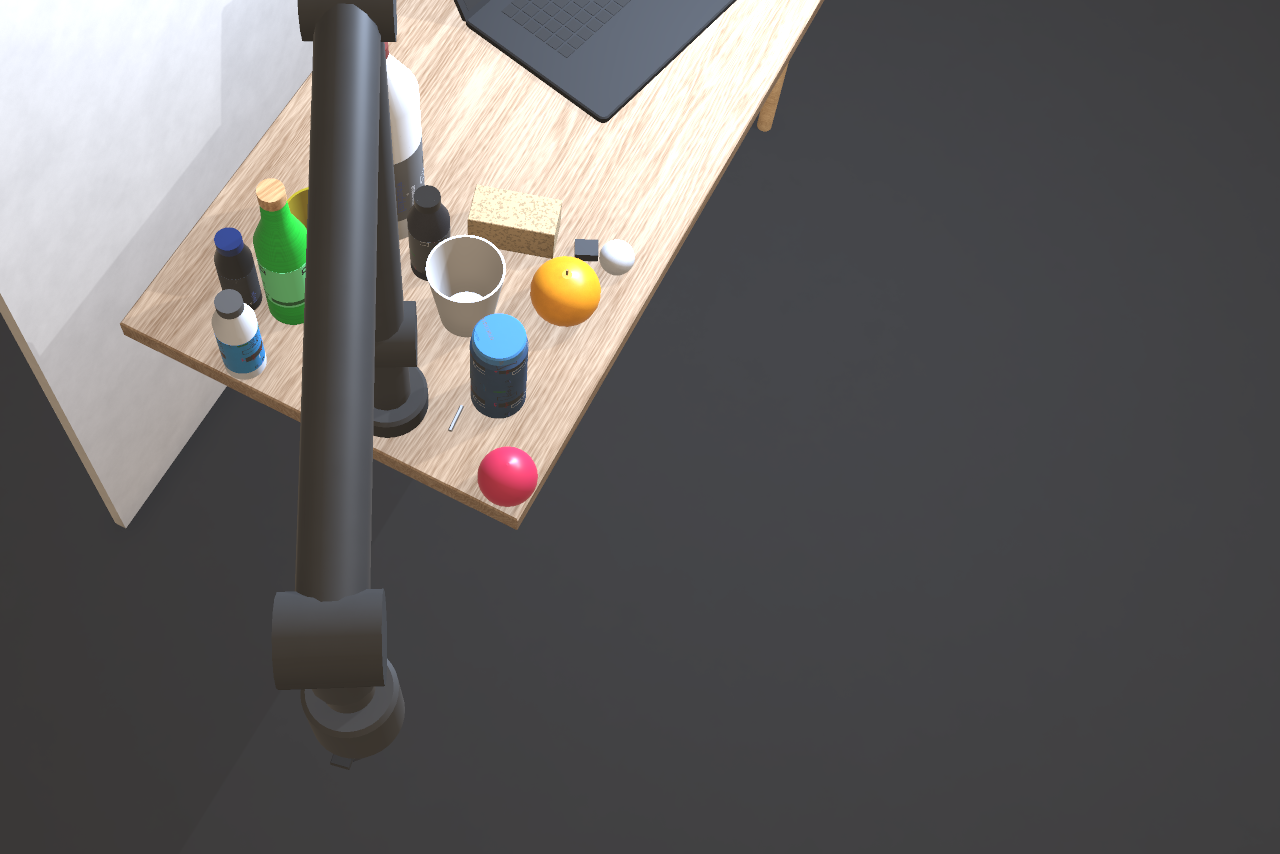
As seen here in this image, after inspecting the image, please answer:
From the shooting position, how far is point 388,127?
55.38 inches

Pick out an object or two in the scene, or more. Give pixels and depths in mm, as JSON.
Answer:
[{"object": "block", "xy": [586, 249], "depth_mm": 1911}]

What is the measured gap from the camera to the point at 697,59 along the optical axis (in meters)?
2.069

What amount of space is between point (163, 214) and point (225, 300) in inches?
22.37

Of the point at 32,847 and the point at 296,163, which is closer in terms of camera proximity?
the point at 296,163

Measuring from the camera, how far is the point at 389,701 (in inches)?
48.31

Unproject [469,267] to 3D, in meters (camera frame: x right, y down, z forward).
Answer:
(-0.198, -0.185, 1.845)

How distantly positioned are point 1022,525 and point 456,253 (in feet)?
4.242

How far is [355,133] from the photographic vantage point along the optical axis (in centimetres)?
123.0

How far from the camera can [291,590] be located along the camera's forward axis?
2.546 m

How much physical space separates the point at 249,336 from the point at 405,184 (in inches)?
9.91

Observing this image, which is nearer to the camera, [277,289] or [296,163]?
[277,289]

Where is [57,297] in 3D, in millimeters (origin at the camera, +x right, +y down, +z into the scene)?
(-745, -166, 2032)

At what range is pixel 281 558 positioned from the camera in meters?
2.568

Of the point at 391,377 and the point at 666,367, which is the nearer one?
the point at 391,377

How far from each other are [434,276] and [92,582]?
1.041 meters

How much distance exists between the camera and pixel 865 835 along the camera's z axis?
96.64 inches

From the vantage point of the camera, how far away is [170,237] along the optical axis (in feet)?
7.385
